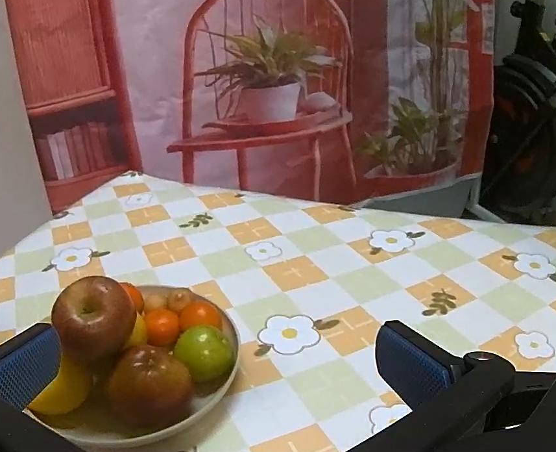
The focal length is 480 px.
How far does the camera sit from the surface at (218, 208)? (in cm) 66.7
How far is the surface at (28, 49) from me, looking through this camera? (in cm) 79.0
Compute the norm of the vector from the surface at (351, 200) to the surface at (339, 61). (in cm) 36.4
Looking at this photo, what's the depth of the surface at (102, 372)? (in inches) 13.3
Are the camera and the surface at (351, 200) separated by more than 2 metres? no
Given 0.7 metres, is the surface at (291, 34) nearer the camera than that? no
